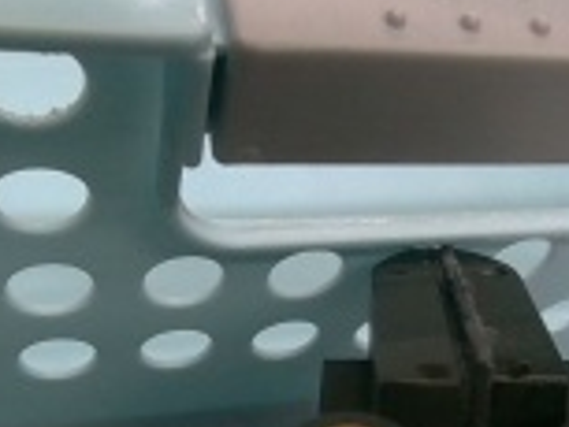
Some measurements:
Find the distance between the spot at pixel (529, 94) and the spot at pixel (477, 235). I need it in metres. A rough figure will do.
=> It's about 0.03 m.
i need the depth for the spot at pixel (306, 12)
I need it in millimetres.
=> That's 70 mm.
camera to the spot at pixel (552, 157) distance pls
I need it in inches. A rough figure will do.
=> Around 3 in.
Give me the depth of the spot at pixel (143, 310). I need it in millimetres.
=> It's roughly 98 mm from the lens.
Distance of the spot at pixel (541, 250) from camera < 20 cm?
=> yes
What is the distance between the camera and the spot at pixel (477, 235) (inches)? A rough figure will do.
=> Around 4 in.
